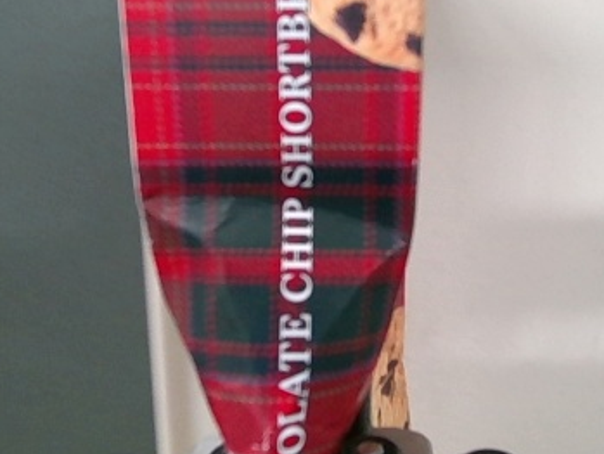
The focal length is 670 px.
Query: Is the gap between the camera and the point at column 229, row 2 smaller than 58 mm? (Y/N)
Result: N
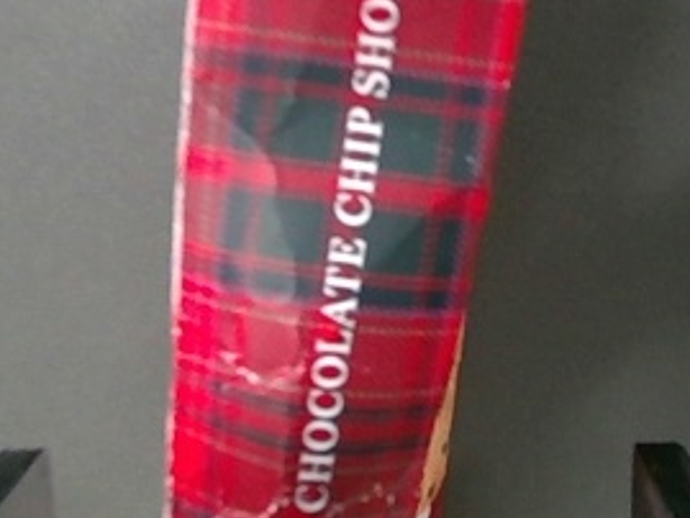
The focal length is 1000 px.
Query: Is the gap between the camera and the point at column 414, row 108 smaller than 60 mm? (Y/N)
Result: N
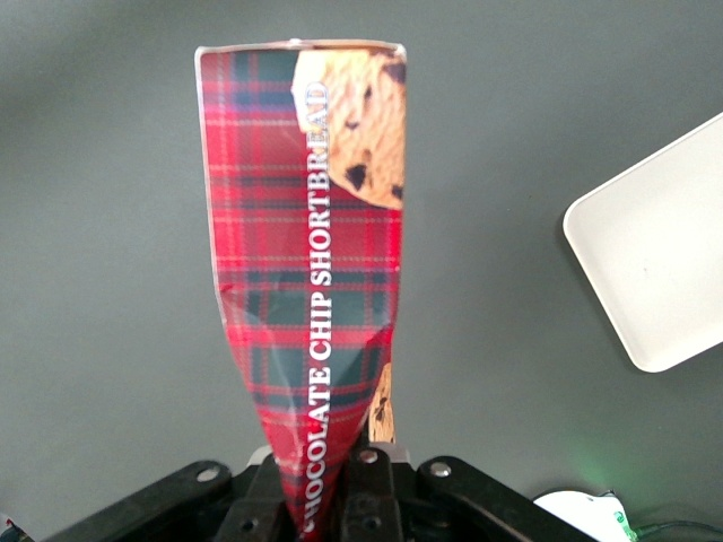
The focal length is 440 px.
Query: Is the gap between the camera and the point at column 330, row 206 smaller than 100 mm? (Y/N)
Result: Y
